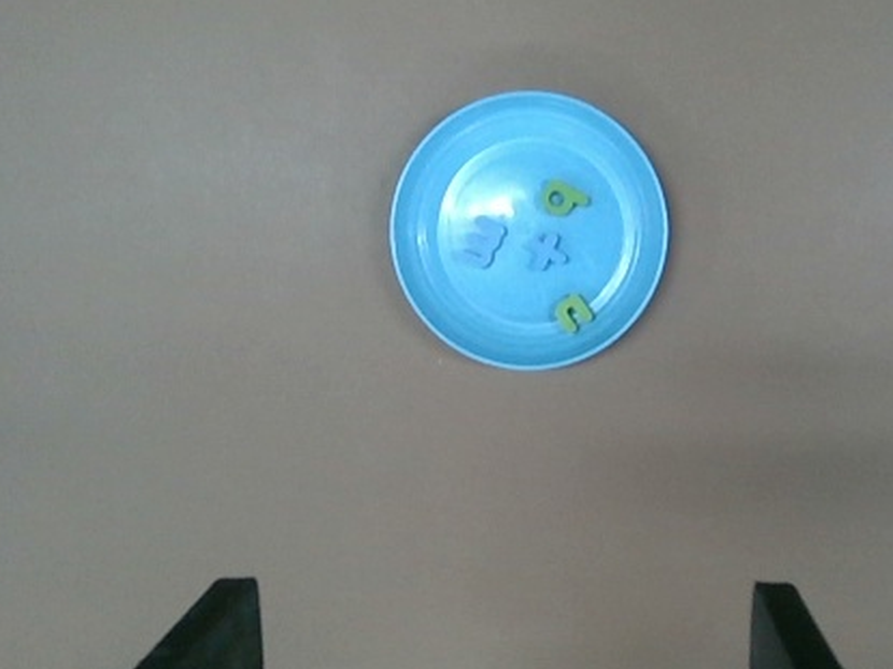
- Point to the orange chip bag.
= Not in view
- Give the pixel coordinates of a blue plate.
= 508,153
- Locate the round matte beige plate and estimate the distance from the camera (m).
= Not in the image
